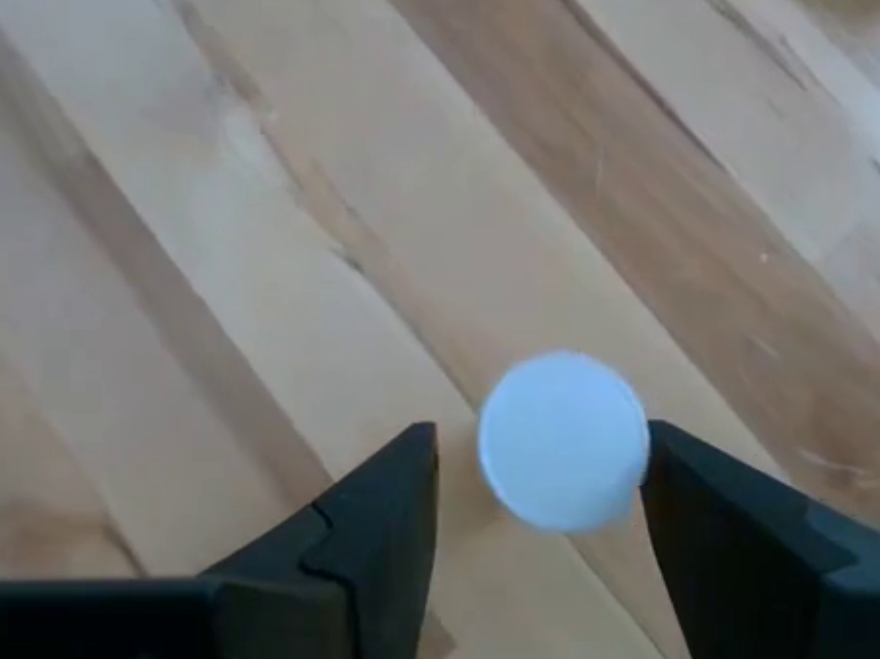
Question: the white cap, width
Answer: About 2.5 cm.

